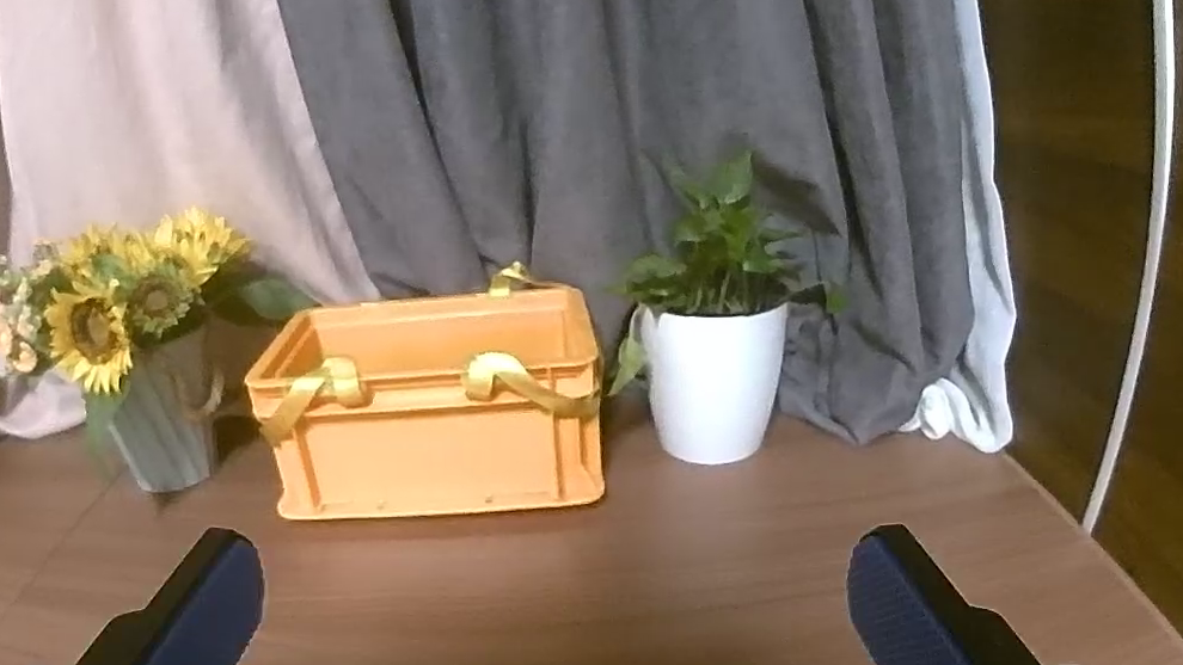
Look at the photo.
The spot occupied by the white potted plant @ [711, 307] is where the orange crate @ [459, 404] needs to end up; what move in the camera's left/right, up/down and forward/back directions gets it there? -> Right by 0.216 m, then up by 0.078 m, then forward by 0.072 m.
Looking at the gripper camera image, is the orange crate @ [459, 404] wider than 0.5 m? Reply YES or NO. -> NO.
